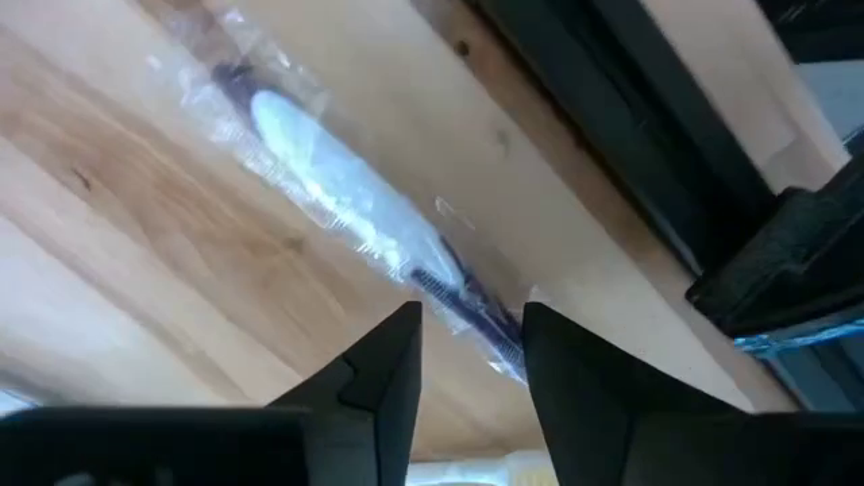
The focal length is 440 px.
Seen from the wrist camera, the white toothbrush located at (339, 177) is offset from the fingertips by 1.2 inches left.
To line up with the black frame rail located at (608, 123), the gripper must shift right.
